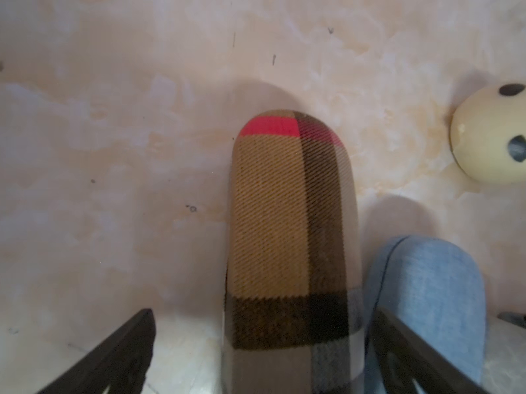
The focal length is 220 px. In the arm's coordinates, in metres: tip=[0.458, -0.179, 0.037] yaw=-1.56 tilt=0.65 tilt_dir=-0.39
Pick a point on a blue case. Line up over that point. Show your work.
Blue case: at (428, 289)
Spot straight below the gripper: (261, 320)
Gap right in the image ≈ 0.084 m
Gap up in the image ≈ 0.008 m
Image right, in the arm's axes = (cos(yaw), sin(yaw)) = (cos(-1.56), sin(-1.56)) = (0.011, -1.000)
Image up, in the arm's axes = (-sin(yaw), cos(yaw)) = (1.000, 0.011)
Move = gap right × image right + gap up × image up = 0.084 × (0.011, -1.000) + 0.008 × (1.000, 0.011) = (0.009, -0.084) m
Target = tip + move = (0.458, -0.179) + (0.009, -0.084) = (0.467, -0.263) m
Length of the move = √(0.009² + (-0.084)²) = 0.084 m
Lined up before the move (within 0.02 m)? 0.084 ≥ 0.02, so no
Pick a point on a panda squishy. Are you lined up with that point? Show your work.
Panda squishy: at (510, 137)
Spot straight below the gripper: (261, 320)
Gap right in the image ≈ 0.158 m
Gap up in the image ≈ 0.089 m
Image right, in the arm's axes = (cos(yaw), sin(yaw)) = (cos(-1.56), sin(-1.56)) = (0.011, -1.000)
Image up, in the arm's axes = (-sin(yaw), cos(yaw)) = (1.000, 0.011)
Move = gap right × image right + gap up × image up = 0.158 × (0.011, -1.000) + 0.089 × (1.000, 0.011) = (0.091, -0.157) m
Target = tip + move = (0.458, -0.179) + (0.091, -0.157) = (0.549, -0.336) m
Length of the move = √(0.091² + (-0.157)²) = 0.181 m
Lined up (within 0.02 m)? 0.181 ≥ 0.02, so no
